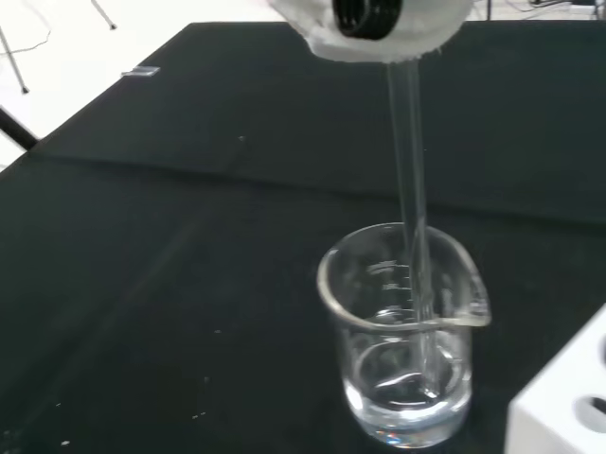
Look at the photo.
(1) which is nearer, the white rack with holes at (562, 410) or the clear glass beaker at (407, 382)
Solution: the white rack with holes
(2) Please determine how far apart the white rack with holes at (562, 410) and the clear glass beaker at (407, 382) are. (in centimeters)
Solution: 9.5 centimetres
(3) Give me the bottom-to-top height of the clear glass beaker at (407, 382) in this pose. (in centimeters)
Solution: 10.0 centimetres
